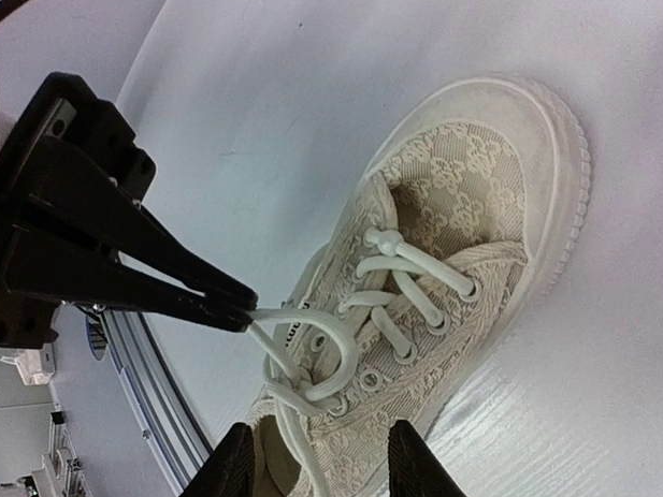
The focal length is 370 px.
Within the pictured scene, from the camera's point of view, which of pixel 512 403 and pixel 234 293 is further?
pixel 512 403

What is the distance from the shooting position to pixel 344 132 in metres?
0.224

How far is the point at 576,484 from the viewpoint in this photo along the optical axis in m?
0.128

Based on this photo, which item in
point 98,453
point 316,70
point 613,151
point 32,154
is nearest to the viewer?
point 32,154

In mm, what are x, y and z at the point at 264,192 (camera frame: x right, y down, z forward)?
(-48, -40, 262)

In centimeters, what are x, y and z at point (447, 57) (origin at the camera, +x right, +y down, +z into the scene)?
(6.6, -10.9, 18.5)

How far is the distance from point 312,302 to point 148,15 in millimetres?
539

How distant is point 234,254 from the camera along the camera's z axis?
0.278 meters

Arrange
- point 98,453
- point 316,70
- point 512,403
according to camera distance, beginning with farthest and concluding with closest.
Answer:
point 98,453, point 316,70, point 512,403

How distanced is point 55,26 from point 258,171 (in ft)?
1.438

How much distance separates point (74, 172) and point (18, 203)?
0.076 feet

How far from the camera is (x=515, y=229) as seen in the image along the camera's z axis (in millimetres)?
118

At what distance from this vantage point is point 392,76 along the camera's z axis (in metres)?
0.206

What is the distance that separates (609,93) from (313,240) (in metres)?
0.190

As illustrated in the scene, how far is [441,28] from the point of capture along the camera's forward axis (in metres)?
0.187

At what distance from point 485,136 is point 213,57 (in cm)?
30.6

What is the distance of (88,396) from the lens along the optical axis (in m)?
0.479

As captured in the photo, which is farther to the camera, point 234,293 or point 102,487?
point 102,487

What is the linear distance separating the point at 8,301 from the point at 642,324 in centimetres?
25.1

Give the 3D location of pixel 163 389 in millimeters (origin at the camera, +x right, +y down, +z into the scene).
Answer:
(-163, 138, 320)

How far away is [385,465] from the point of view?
13.7cm

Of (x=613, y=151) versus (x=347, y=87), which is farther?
(x=347, y=87)

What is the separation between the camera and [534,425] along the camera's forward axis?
5.78 inches
